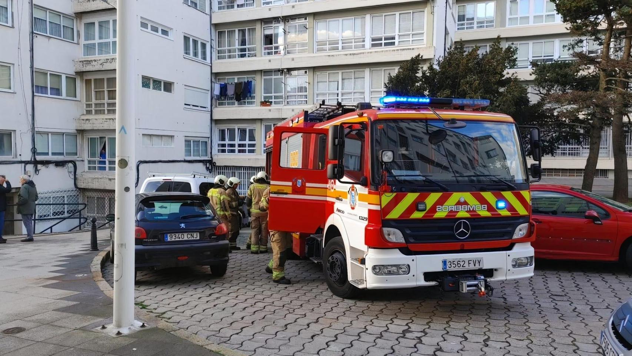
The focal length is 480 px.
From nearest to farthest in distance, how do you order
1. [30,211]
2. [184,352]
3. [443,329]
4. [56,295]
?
1. [184,352]
2. [443,329]
3. [56,295]
4. [30,211]

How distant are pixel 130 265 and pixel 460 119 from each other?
427 centimetres

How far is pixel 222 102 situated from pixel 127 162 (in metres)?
25.7

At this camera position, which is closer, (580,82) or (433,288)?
(433,288)

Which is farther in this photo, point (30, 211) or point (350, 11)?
point (350, 11)

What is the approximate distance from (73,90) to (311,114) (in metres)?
20.8

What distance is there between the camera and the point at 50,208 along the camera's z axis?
23641mm

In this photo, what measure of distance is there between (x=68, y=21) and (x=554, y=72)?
23.7 meters

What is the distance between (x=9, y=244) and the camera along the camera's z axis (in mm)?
13148

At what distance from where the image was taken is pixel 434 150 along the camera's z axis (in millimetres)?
5906

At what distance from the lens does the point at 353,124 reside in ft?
20.7

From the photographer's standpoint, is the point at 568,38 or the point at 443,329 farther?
the point at 568,38

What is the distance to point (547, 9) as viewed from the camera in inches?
1184

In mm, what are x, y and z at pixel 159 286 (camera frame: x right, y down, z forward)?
(-2488, 1728, 7664)

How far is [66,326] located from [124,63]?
2940mm

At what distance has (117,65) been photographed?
16.3 feet

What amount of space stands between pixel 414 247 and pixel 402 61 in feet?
66.0

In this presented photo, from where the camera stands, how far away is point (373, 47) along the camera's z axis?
25.7m

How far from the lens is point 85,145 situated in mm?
25391

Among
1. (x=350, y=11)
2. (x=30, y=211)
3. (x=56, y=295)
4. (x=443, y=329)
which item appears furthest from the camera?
(x=350, y=11)

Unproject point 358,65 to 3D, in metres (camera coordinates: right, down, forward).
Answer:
(2.28, -6.02, 25.91)

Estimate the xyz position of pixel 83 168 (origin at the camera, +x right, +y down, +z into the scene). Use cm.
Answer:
(-1229, -52, 2548)

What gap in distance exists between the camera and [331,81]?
26828 mm
